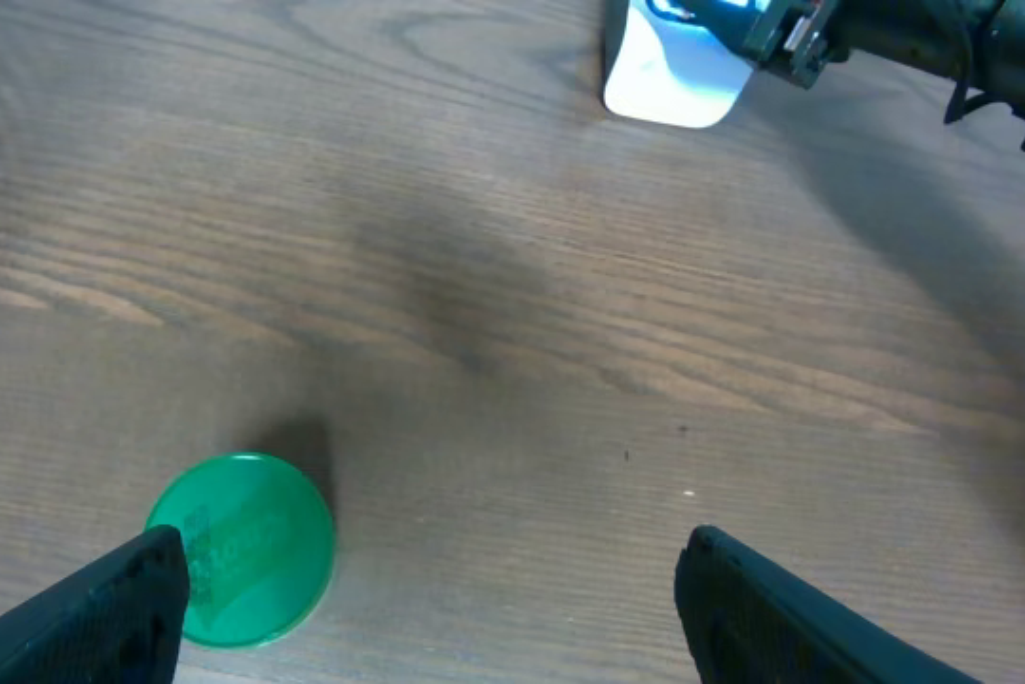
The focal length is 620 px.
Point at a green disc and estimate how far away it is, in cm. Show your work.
Position in the image: (243, 506)
Edge pixels: (216, 459), (278, 635)
Apparent size = √((278 − 216)² + (635 − 459)²) = 187 px
Real size ≈ 6.2 cm
Distance from the camera = focal length × real size ÷ apparent size = 620 × 6.2 ÷ 187 = 20.6 cm
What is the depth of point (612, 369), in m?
0.349
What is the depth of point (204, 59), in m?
0.399
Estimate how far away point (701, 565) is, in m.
0.089
